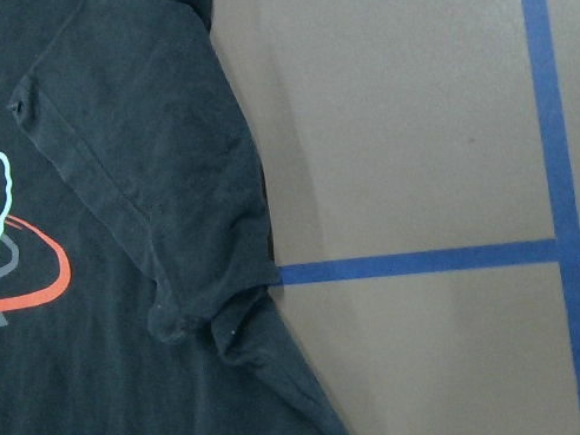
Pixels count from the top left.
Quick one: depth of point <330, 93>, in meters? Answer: 0.26 meters
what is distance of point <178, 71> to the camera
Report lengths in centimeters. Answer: 27 centimeters
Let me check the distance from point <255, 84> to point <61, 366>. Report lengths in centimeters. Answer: 19 centimeters
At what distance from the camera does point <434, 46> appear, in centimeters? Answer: 24 centimeters
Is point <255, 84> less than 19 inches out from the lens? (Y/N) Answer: Y
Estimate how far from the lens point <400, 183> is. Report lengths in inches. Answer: 10 inches
